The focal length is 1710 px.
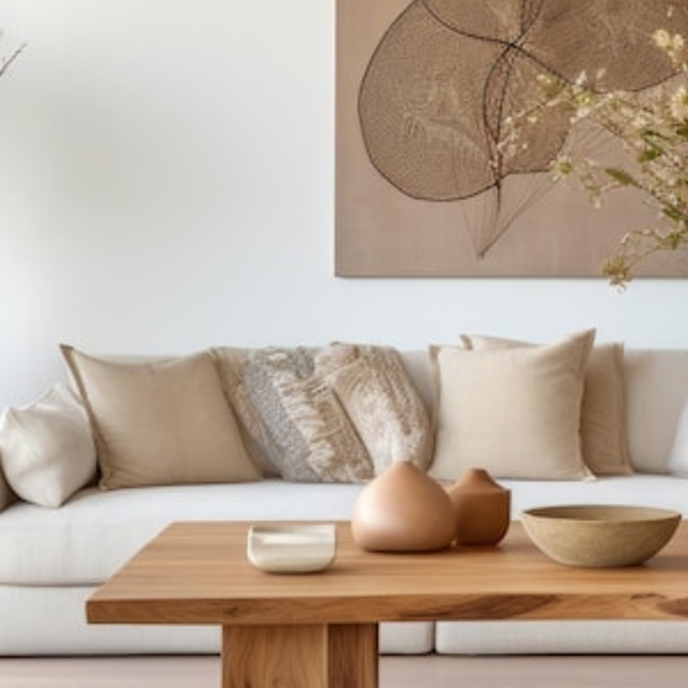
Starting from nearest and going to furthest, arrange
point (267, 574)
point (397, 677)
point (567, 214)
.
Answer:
point (267, 574) → point (397, 677) → point (567, 214)

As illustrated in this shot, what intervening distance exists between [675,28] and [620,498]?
1.75 metres

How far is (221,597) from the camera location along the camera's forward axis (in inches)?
105

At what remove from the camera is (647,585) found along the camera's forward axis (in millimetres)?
2711

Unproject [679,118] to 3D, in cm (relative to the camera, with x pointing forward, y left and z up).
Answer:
(289, -57, 39)

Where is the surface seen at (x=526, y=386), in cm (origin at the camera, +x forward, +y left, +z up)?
(483, -52, -12)

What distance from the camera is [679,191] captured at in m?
2.96

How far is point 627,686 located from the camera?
4.03 metres

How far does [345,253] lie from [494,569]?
2.73 meters

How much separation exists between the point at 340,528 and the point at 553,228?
89.8 inches

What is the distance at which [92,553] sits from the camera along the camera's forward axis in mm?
4373

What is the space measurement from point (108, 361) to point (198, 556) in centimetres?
191

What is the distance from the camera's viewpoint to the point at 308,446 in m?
4.83

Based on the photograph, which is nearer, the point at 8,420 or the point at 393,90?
the point at 8,420

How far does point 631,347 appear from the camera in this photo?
18.0ft

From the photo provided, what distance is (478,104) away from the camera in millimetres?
5481

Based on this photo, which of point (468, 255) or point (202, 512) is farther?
point (468, 255)

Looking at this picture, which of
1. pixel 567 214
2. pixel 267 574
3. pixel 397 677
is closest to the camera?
pixel 267 574

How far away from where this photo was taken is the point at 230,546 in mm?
3234

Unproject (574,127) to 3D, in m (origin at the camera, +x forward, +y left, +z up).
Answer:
(5.36, -0.73, 0.68)

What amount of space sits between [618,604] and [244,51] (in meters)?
3.33

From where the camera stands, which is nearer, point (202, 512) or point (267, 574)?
point (267, 574)

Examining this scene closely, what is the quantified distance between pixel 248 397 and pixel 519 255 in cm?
108
